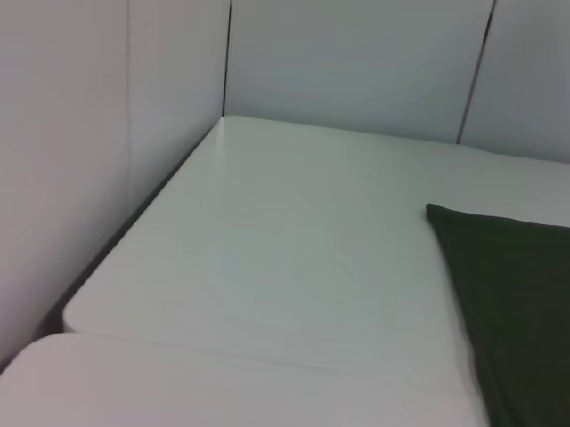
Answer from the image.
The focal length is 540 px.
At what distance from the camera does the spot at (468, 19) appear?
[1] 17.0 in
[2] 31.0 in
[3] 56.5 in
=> 2
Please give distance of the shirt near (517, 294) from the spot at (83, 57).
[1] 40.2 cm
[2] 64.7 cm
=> 1
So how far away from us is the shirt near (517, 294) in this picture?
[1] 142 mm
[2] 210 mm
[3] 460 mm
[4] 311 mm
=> 3
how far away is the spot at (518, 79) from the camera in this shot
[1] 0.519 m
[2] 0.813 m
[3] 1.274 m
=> 2
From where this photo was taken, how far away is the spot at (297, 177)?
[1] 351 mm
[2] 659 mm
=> 2
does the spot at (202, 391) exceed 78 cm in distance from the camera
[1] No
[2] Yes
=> 1
